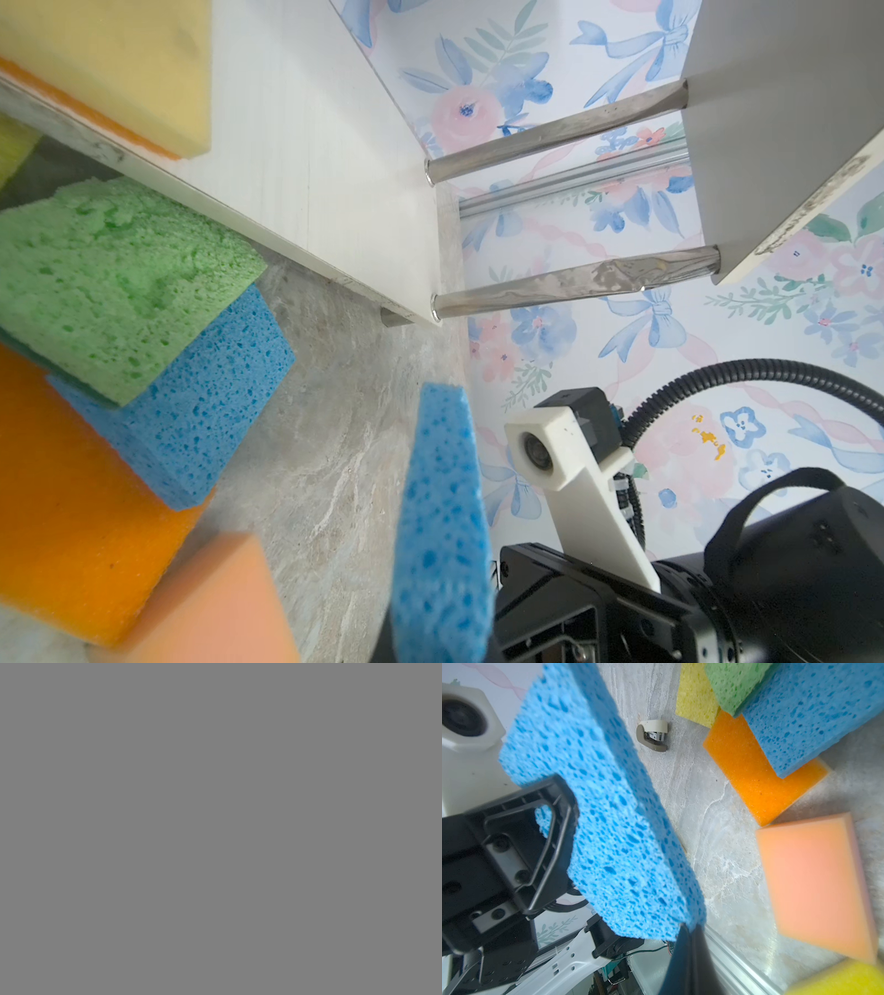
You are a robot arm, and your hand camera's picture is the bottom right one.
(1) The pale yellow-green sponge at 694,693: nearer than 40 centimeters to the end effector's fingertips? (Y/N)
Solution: Y
